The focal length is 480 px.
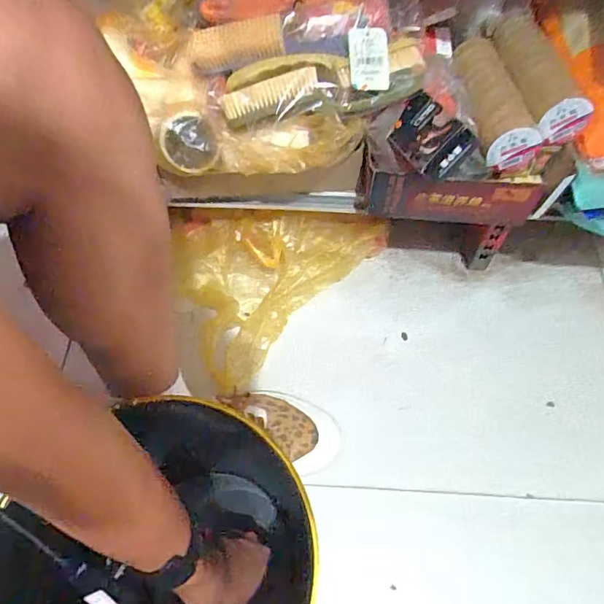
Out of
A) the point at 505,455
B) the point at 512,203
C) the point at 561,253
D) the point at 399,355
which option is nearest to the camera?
the point at 512,203

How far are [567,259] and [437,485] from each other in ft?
1.366

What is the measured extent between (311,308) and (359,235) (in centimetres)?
12.7

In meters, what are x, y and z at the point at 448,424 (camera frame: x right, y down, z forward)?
(0.197, 0.165, 0.641)

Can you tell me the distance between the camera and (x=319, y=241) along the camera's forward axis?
691 mm

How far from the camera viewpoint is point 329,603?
21.41 inches

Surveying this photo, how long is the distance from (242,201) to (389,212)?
192 millimetres

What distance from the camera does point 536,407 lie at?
2.133ft

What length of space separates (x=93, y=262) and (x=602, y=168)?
53.6 cm

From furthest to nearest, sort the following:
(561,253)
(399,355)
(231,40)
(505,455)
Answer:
(561,253)
(399,355)
(505,455)
(231,40)

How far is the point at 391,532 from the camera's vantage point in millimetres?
584

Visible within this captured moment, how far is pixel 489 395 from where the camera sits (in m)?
0.659

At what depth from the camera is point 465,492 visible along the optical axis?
0.598 m

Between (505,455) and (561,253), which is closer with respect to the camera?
(505,455)

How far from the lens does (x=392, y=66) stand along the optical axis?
508mm

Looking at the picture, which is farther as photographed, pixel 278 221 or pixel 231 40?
pixel 278 221

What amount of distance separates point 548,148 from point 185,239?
0.496 m

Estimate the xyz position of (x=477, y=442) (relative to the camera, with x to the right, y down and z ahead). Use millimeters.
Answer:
(231, 185, 630)

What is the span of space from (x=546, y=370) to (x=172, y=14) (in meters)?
0.650

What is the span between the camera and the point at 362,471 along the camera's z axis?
611 mm

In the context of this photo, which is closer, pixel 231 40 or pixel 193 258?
pixel 231 40

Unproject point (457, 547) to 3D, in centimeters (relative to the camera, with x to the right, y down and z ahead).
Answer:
(18.7, 29.4, 57.4)

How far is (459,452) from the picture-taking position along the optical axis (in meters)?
0.623
